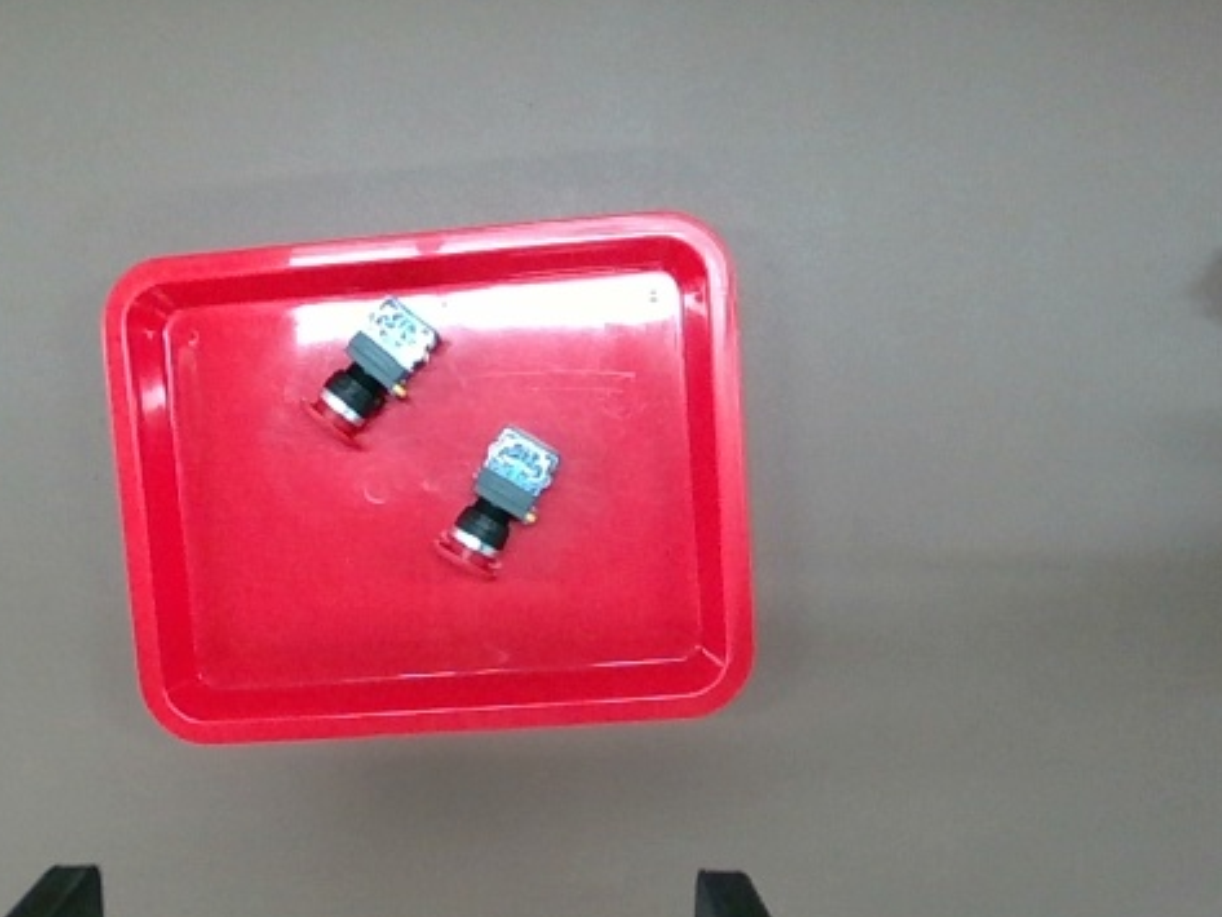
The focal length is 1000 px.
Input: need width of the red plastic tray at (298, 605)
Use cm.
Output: 33.1
